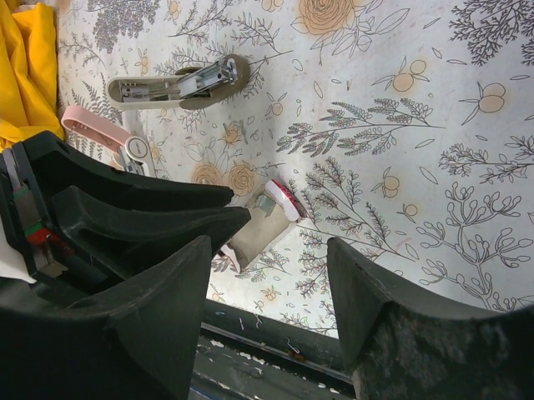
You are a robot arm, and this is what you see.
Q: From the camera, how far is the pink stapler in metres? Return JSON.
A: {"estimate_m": 0.319}
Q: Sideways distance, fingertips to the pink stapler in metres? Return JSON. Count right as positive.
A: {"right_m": -0.135}
